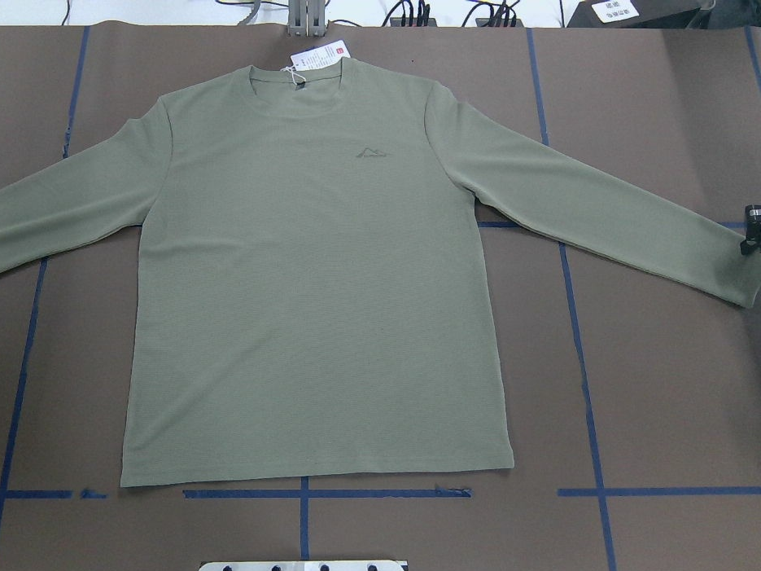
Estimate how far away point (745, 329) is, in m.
0.851
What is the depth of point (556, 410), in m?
0.797
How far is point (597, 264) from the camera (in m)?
0.878
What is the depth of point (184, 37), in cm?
103.0
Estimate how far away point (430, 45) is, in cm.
103.0
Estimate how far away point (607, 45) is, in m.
1.028
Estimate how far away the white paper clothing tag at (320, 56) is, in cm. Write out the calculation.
Opposite edges: (293, 65), (347, 48)
Physical span ~ 10.3 cm
Span in the image = sqrt((347 - 293)**2 + (65 - 48)**2) = 57 px
Focal length ~ 570 px
Depth = focal length * physical span / span in the image = 570 * 10.3 / 57 = 103.0 cm
